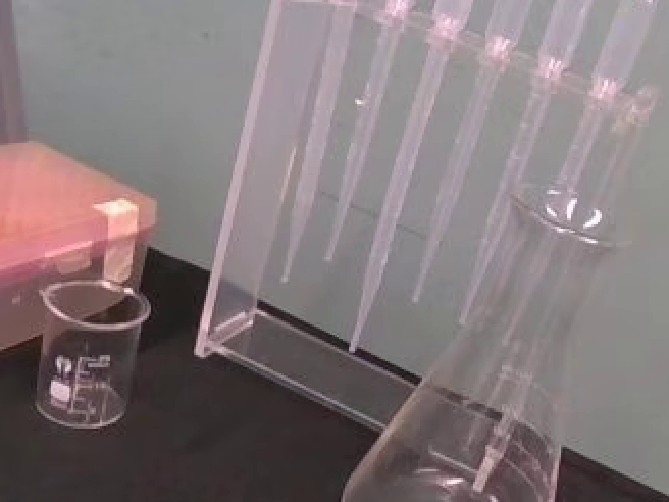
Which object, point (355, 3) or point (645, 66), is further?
point (645, 66)

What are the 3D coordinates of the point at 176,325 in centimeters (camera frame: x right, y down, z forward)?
(-7.9, 3.9, 42.5)

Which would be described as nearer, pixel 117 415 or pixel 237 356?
pixel 117 415

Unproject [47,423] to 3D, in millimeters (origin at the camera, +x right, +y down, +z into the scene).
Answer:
(-113, 69, 336)

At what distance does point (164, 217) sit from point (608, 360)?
0.45 m

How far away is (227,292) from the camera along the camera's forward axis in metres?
0.40

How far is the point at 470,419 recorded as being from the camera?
0.959 ft

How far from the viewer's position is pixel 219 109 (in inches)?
30.04

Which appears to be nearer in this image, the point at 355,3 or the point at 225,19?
the point at 355,3

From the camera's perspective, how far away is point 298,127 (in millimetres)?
390

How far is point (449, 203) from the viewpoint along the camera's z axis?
35.3 centimetres

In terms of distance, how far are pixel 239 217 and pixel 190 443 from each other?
4.14 inches

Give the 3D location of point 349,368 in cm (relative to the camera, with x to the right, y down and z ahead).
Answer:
(0.8, 6.0, 41.0)

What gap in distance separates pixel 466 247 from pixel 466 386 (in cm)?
36.2

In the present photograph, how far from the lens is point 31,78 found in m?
0.85

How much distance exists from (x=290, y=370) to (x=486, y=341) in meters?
0.14

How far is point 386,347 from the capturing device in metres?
0.70

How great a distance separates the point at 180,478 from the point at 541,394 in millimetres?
146

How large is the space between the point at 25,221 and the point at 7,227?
0.036 feet

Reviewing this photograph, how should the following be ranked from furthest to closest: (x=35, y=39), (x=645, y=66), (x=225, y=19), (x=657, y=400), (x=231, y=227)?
(x=35, y=39) > (x=225, y=19) > (x=657, y=400) > (x=645, y=66) > (x=231, y=227)

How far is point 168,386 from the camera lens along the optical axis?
375 mm

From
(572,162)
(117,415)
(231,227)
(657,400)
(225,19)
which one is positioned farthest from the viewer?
(225,19)

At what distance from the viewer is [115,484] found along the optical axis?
0.31 m
